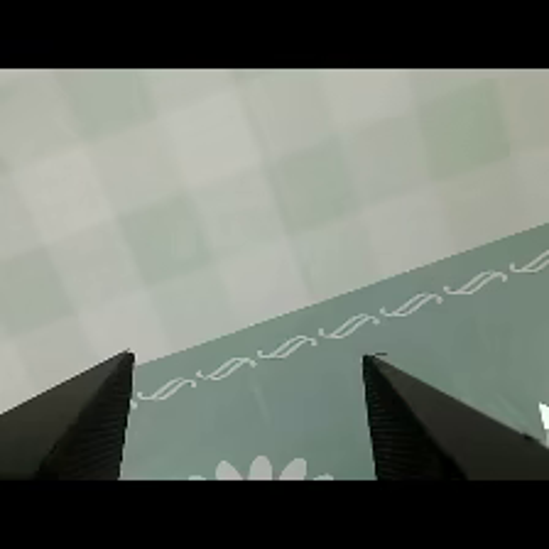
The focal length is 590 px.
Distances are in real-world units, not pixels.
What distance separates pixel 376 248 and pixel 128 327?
13.5cm

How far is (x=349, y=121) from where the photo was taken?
28.4 centimetres

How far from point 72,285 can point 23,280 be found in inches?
0.99

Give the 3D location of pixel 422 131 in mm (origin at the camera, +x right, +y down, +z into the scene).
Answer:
(81, -74, 285)

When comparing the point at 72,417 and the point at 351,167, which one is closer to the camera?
the point at 72,417

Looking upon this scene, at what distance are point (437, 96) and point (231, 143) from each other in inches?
3.97

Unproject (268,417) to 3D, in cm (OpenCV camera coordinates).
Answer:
(0.7, 7.4, 32.7)

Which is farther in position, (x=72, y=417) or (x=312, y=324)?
(x=312, y=324)

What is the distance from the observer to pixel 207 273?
0.997 feet

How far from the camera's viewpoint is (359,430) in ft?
1.080

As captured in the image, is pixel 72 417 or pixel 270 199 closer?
pixel 72 417

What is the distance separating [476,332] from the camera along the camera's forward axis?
31.4 cm

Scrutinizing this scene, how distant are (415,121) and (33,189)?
190 mm

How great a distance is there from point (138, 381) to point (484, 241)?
0.643 feet

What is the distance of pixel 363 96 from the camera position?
0.281m

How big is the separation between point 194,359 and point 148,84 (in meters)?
0.141

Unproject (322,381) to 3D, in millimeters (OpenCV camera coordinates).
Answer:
(36, 53, 321)

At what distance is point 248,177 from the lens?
0.954ft

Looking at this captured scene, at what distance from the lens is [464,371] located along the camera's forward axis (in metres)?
0.320

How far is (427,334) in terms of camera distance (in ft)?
1.032

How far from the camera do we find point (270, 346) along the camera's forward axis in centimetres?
31.5
